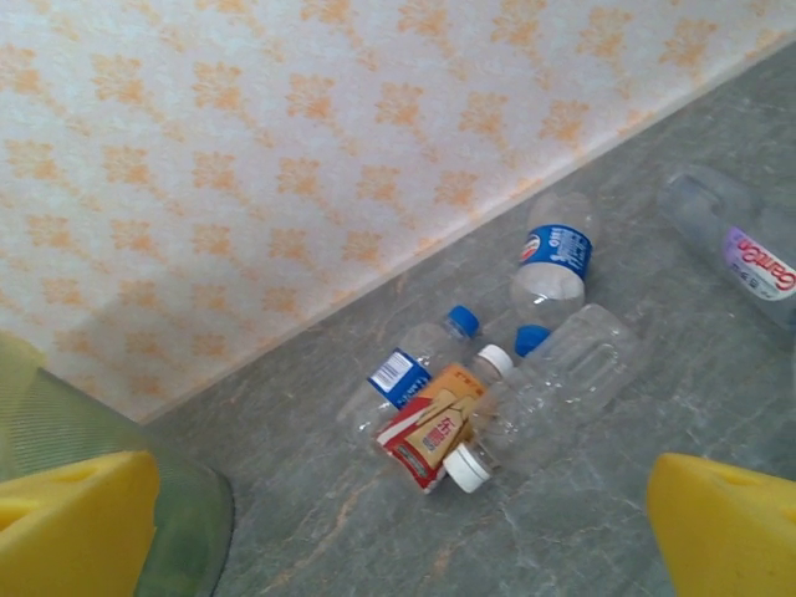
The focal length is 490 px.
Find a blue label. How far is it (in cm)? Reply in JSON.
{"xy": [554, 243], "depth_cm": 41.2}
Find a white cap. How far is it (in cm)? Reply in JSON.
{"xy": [463, 465], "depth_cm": 34.4}
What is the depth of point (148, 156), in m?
0.533
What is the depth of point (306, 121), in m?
0.526
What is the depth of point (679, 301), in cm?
37.7
